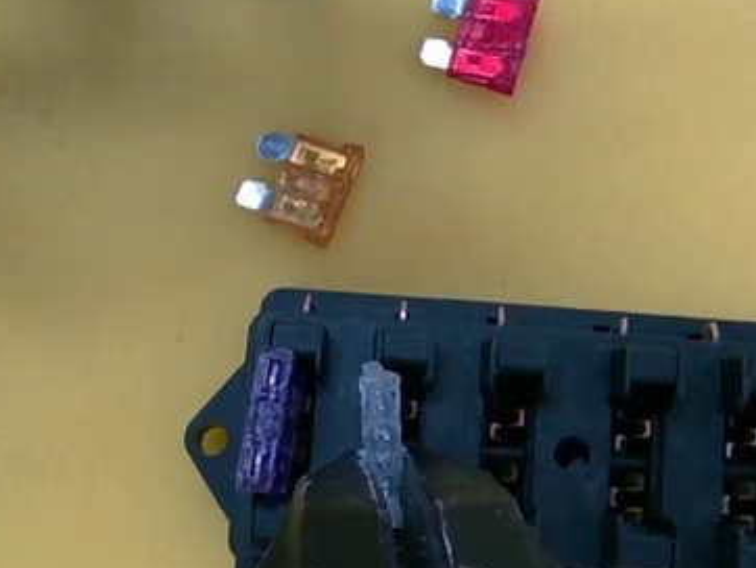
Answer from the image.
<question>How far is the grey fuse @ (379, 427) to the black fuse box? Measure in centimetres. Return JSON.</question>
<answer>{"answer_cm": 4.4}</answer>
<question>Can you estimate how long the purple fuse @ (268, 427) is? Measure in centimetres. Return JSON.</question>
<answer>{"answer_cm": 2.2}</answer>
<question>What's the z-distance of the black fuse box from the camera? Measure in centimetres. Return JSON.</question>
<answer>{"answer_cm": 12.2}</answer>
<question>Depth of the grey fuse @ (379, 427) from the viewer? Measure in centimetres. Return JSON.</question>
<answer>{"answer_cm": 10.3}</answer>
